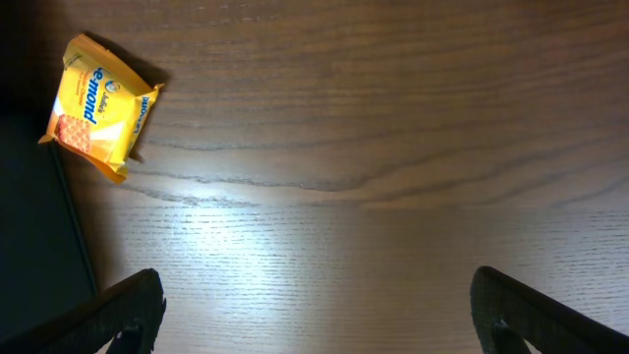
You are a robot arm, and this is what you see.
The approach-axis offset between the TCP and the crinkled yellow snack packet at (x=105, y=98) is 13.0 cm.
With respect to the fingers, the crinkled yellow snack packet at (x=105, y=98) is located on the left.
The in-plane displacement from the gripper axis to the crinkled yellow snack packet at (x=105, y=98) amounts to 13.2 cm left and 3.2 cm up.
